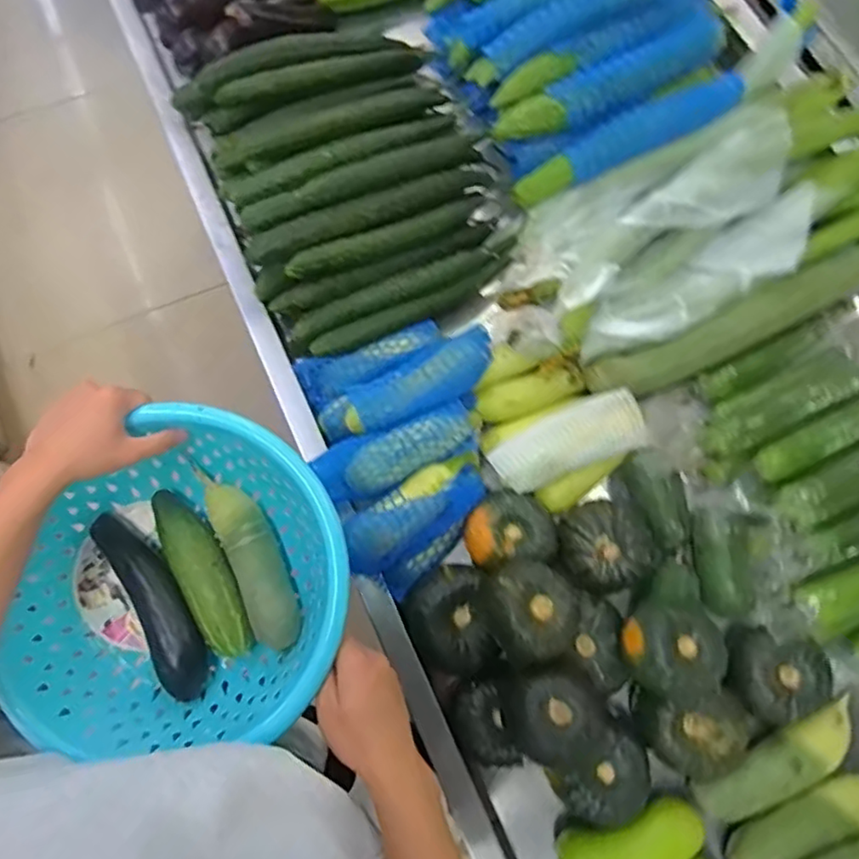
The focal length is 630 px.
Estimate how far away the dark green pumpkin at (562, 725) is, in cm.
67.8
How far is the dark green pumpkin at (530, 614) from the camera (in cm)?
70.3
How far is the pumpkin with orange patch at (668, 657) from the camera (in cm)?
68.0
